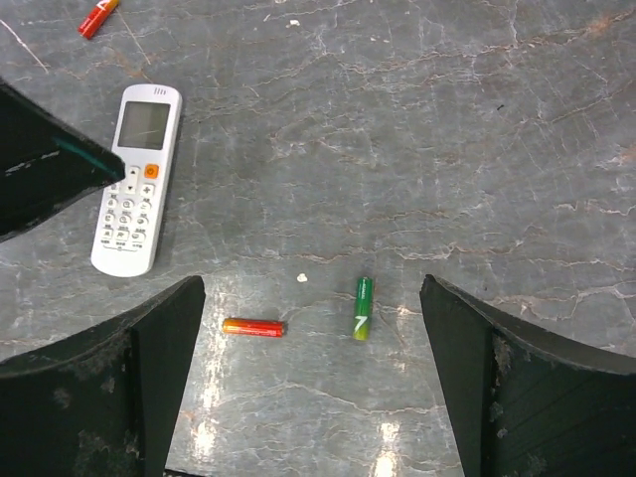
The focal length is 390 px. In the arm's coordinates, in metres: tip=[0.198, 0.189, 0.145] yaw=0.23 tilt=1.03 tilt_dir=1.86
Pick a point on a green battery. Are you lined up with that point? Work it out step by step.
Green battery: at (365, 309)
Going straight down, the gripper lands at: (331, 290)
Offset right in the image ≈ 0.023 m
Offset up in the image ≈ -0.014 m
Image right, in the arm's axes = (cos(yaw), sin(yaw)) = (cos(0.23), sin(0.23)) = (0.974, 0.228)
Image up, in the arm's axes = (-sin(yaw), cos(yaw)) = (-0.228, 0.974)
Move = offset right × image right + offset up × image up = 0.023 × (0.974, 0.228) + (-0.014) × (-0.228, 0.974) = (0.026, -0.008) m
Target = tip + move = (0.198, 0.189) + (0.026, -0.008) = (0.224, 0.181) m
Length of the move = √(0.026² + (-0.008)²) = 0.027 m
Lined up (within 0.02 m)? 0.027 ≥ 0.02, so no
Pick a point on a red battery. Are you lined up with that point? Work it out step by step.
Red battery: at (253, 326)
Going straight down, the gripper lands at: (331, 290)
Offset right in the image ≈ -0.055 m
Offset up in the image ≈ -0.025 m
Image right, in the arm's axes = (cos(yaw), sin(yaw)) = (cos(0.23), sin(0.23)) = (0.974, 0.228)
Image up, in the arm's axes = (-sin(yaw), cos(yaw)) = (-0.228, 0.974)
Move = offset right × image right + offset up × image up = -0.055 × (0.974, 0.228) + (-0.025) × (-0.228, 0.974) = (-0.048, -0.037) m
Target = tip + move = (0.198, 0.189) + (-0.048, -0.037) = (0.150, 0.152) m
Length of the move = √((-0.048)² + (-0.037)²) = 0.061 m
Lined up (within 0.02 m)? 0.061 ≥ 0.02, so no
